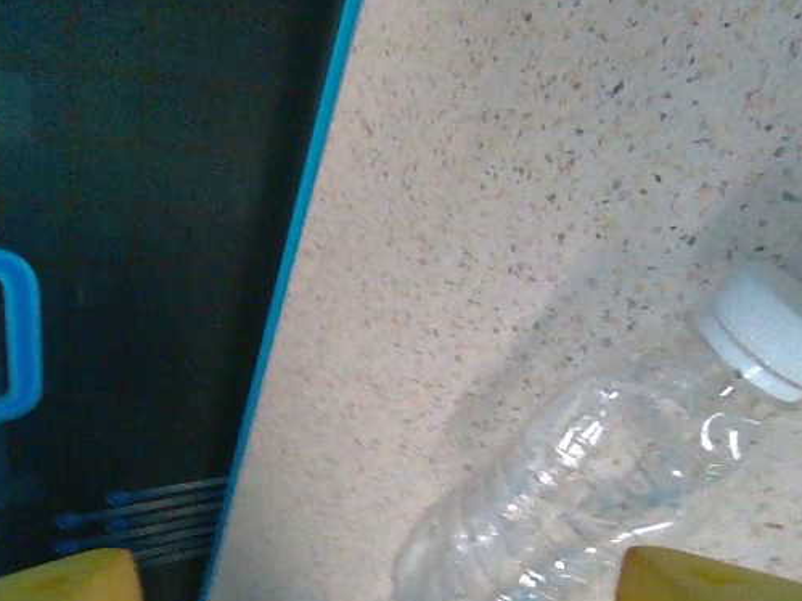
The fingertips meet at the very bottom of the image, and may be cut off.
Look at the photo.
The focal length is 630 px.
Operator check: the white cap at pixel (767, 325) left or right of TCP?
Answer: Hmm, right.
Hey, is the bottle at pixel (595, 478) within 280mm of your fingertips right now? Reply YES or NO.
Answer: YES
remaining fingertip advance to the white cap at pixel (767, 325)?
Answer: 66mm more.
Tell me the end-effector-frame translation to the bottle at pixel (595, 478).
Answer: The gripper should go 77mm right, 64mm down and 107mm forward.
